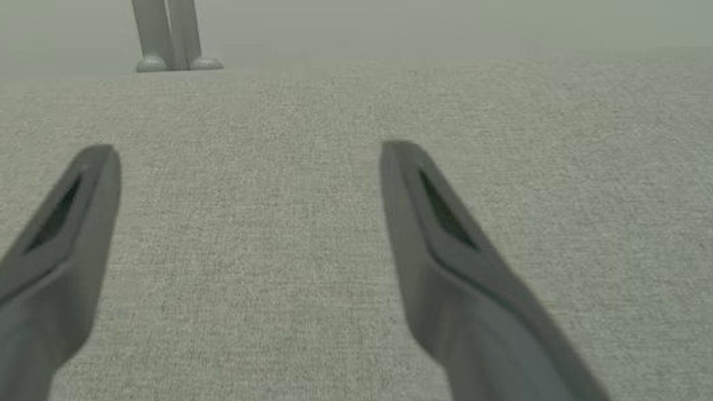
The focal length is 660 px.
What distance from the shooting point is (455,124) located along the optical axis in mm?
397

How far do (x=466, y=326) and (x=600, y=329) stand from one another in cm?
21.4

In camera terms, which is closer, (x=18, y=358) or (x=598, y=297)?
(x=18, y=358)

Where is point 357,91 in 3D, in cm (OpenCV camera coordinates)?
(0.1, -7.1, 43.3)

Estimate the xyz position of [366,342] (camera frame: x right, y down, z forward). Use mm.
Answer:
(3, 54, 269)

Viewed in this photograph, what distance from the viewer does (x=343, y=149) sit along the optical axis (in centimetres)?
37.4

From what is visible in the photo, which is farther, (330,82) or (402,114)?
(330,82)

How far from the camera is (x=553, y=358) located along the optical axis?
3.10 inches

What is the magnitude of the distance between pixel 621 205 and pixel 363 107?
0.15 m

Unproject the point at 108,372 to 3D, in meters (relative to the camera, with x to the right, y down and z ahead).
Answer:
(-0.095, 0.067, 0.252)

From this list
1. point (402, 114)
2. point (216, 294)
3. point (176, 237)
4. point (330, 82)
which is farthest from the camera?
point (330, 82)

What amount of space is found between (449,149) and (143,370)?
20.4cm

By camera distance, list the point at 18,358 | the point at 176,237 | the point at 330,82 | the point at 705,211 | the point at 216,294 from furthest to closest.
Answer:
the point at 330,82 → the point at 705,211 → the point at 176,237 → the point at 216,294 → the point at 18,358

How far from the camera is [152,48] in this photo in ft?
2.51

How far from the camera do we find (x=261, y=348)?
264mm

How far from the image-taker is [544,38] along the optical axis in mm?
779

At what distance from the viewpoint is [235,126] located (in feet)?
1.29

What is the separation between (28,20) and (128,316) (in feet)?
1.99

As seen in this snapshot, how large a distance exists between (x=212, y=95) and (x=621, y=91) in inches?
10.06

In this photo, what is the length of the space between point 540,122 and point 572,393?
34.3 cm

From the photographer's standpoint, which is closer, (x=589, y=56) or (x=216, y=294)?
(x=216, y=294)

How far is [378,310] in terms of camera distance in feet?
0.93

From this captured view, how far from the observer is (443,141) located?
14.98 inches
